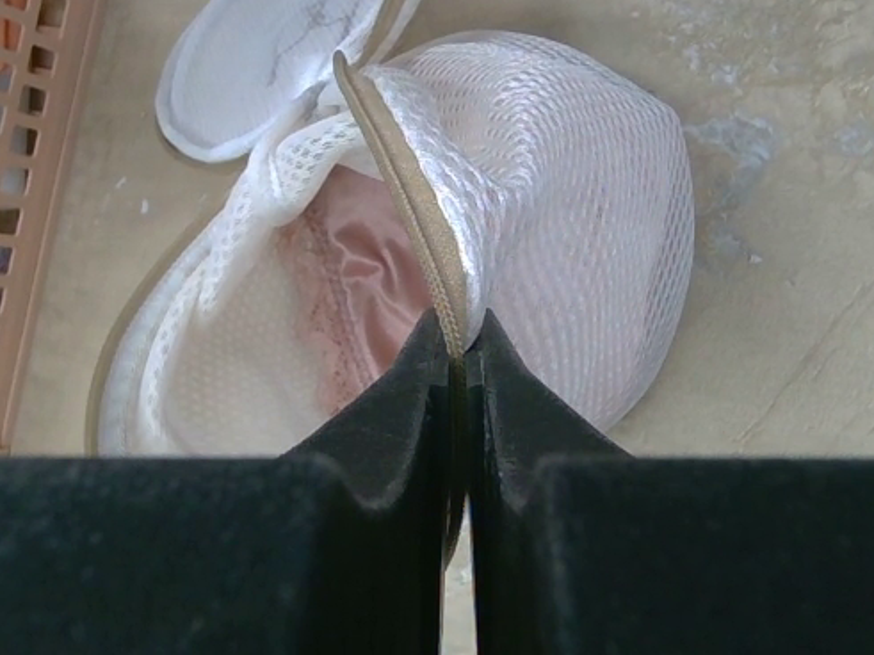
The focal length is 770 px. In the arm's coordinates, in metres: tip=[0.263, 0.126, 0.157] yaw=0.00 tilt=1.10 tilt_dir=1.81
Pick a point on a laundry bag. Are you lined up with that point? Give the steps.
Laundry bag: at (554, 214)
Spot straight below the gripper: (633, 339)
Error right in the picture ≈ 0.011 m, ignoring height (the point only appears left of the landing spot because of the viewpoint)
Error up in the picture ≈ 0.025 m
Picture right, in the arm's axes = (cos(yaw), sin(yaw)) = (cos(0.00), sin(0.00)) = (1.000, 0.000)
Picture up, in the arm's axes = (-sin(yaw), cos(yaw)) = (0.000, 1.000)
Move = error right × picture right + error up × picture up = 0.011 × (1.000, 0.000) + 0.025 × (0.000, 1.000) = (0.011, 0.025) m
Target = tip + move = (0.263, 0.126) + (0.011, 0.025) = (0.274, 0.151) m
Distance to move = √(0.011² + 0.025²) = 0.027 m
Lined up (within 0.02 m)? 0.027 ≥ 0.02, so no
